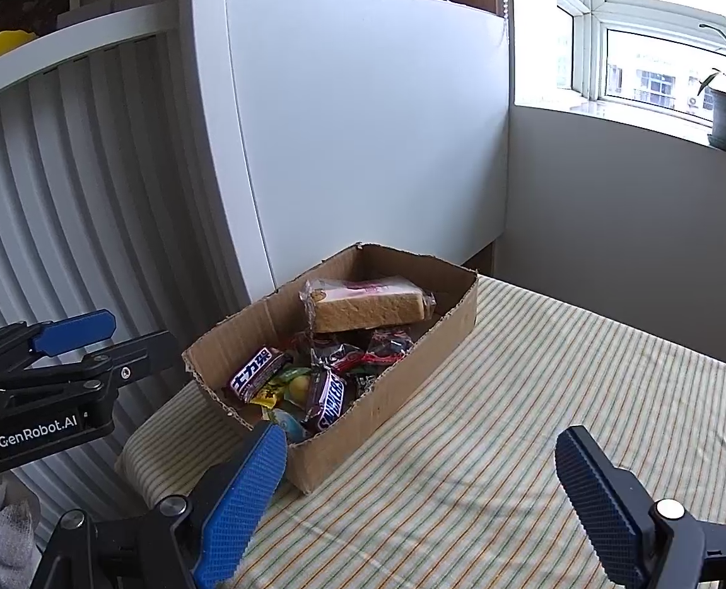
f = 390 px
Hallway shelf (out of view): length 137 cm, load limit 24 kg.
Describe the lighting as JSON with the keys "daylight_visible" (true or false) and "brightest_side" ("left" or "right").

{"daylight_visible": true, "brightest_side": "right"}

Is it the case that the spot at (345,4) is closer to the camera than the open cardboard box at (416,354)?

No.

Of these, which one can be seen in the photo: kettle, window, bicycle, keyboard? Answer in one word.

Window

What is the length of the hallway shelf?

The hallway shelf is 137 cm long.

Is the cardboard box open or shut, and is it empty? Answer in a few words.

Open, with packaged snacks inside

